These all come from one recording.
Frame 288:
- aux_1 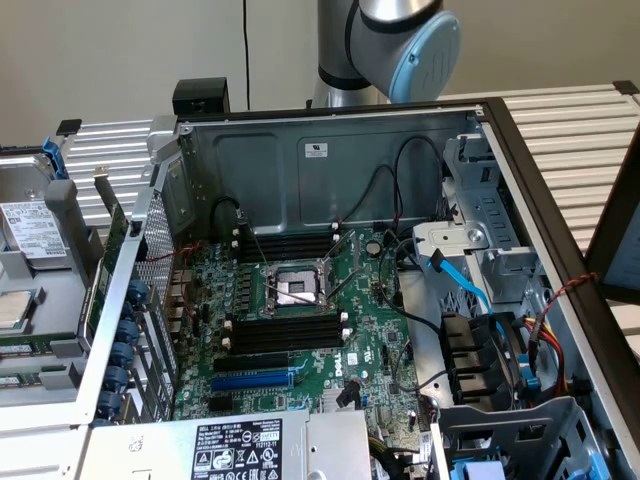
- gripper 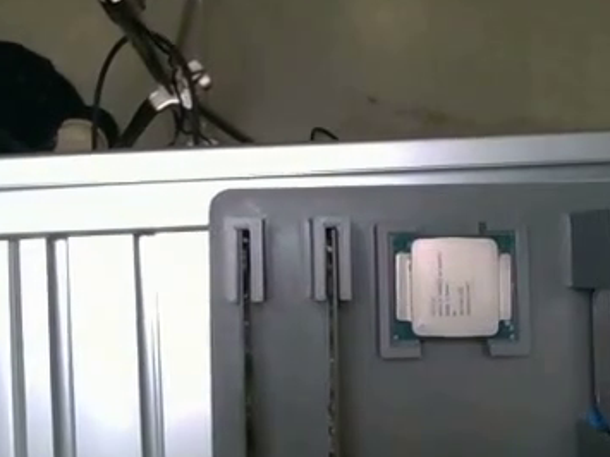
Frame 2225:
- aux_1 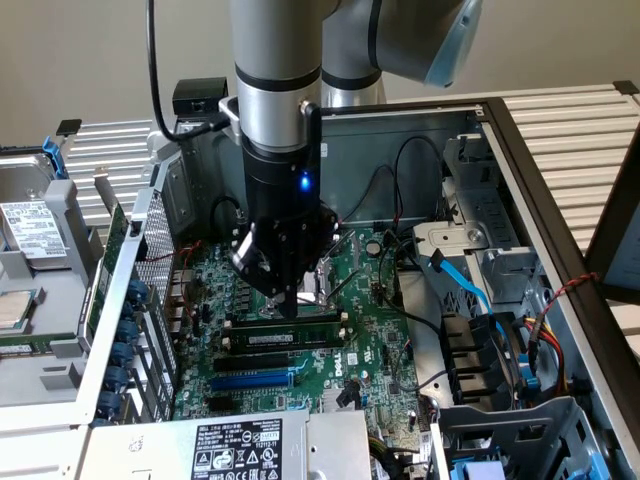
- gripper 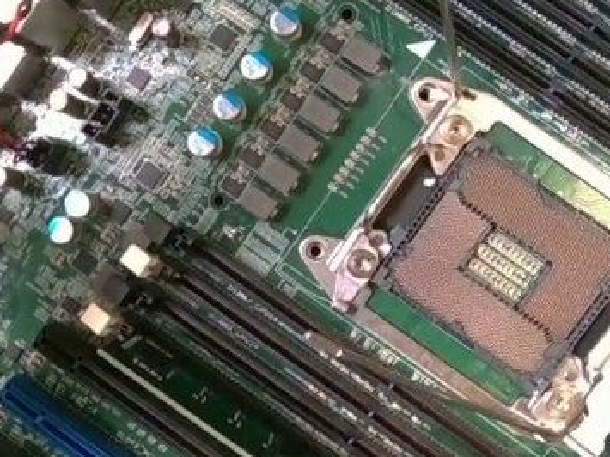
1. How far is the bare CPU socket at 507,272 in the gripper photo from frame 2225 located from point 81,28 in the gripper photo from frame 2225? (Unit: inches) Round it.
~6 inches
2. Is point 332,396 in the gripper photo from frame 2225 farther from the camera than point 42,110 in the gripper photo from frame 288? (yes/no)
no
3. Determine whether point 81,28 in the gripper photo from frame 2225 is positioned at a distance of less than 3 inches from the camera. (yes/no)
no
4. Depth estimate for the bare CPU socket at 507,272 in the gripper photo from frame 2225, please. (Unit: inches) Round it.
~8 inches
